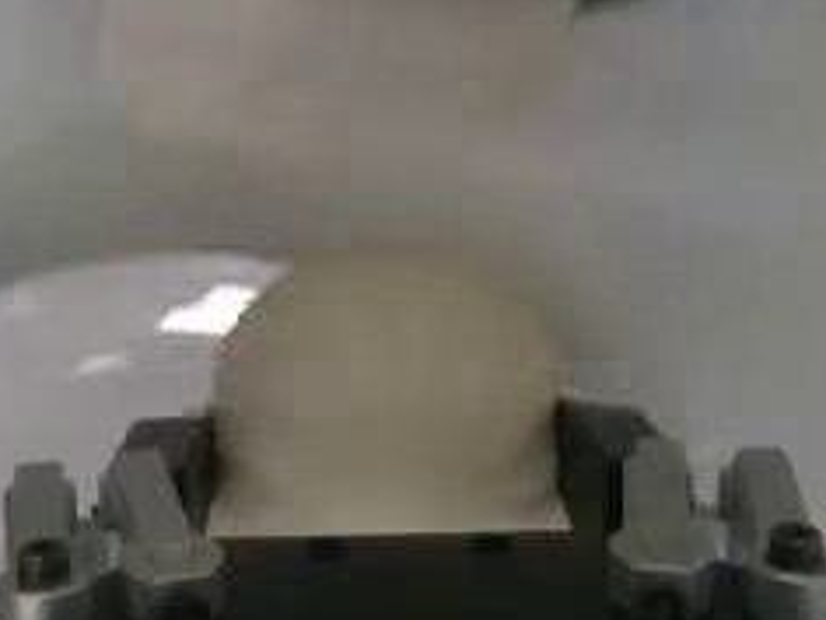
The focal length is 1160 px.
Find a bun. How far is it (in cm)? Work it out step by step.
Location: (386, 383)
Edge pixels: (215, 395), (558, 395)
Size in pixels = 558 − 215 = 343 px
True size ≈ 6.8 cm
Depth = focal length × true size / size in pixels = 1160 × 6.8 / 343 = 23.0 cm
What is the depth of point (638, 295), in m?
0.413
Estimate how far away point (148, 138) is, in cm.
40.3
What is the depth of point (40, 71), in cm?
40.2
